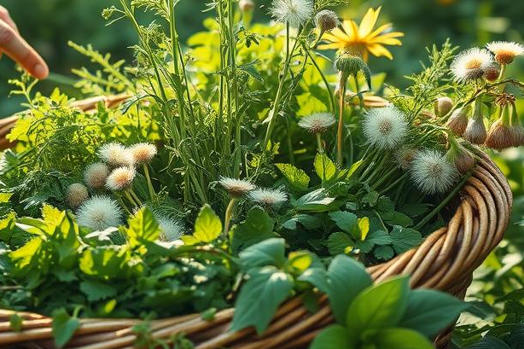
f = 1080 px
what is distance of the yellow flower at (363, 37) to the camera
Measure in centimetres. approx. 76.3cm
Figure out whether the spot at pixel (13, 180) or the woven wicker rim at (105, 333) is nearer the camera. the woven wicker rim at (105, 333)
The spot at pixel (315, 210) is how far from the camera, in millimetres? approx. 710mm
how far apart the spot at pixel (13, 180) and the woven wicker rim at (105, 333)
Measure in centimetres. approx. 21.1cm
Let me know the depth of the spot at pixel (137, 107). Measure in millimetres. approx. 816mm
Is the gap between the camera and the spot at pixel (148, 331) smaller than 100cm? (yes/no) yes
